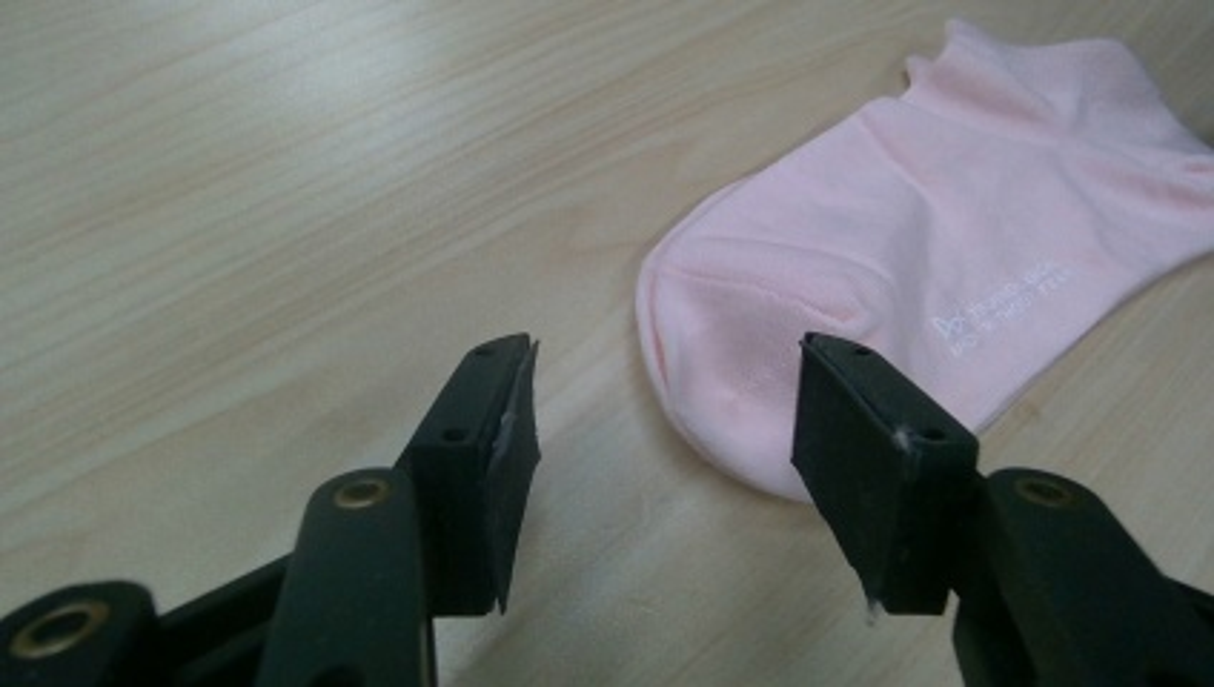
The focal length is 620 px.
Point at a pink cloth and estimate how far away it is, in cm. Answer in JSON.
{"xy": [949, 233], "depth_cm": 16.1}
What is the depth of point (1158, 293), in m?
0.164
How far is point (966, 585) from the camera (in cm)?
6.9
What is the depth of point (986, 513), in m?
0.065
